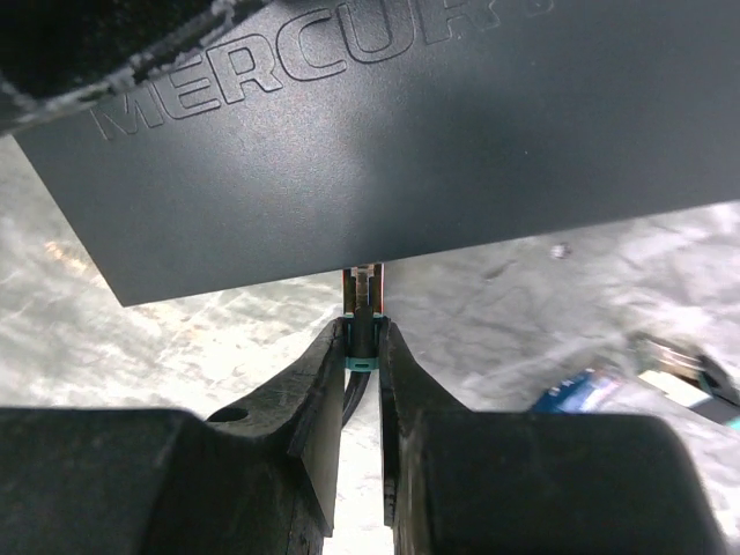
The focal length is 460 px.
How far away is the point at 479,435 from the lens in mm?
33

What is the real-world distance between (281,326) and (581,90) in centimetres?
11.7

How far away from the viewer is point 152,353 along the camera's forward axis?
0.180 metres

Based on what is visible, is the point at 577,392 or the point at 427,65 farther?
the point at 577,392

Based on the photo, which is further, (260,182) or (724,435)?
(724,435)

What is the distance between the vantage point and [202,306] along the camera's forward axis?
163 mm

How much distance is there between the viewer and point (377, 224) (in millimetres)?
109

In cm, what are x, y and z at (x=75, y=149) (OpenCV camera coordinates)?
(-7.1, -2.9, 10.5)

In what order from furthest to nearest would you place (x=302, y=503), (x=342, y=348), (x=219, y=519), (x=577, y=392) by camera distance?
1. (x=577, y=392)
2. (x=342, y=348)
3. (x=302, y=503)
4. (x=219, y=519)

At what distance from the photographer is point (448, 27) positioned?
8.5 cm

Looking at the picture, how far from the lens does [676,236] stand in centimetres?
12.3

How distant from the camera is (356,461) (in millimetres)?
195

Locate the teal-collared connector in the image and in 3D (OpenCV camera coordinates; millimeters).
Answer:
(361, 328), at (-5, 16, 137)

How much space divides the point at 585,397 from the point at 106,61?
161mm

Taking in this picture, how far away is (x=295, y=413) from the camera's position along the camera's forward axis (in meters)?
0.075

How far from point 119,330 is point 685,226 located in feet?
0.637

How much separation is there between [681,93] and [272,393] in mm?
97

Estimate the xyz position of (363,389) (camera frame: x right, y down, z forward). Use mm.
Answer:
(-5, 40, 162)
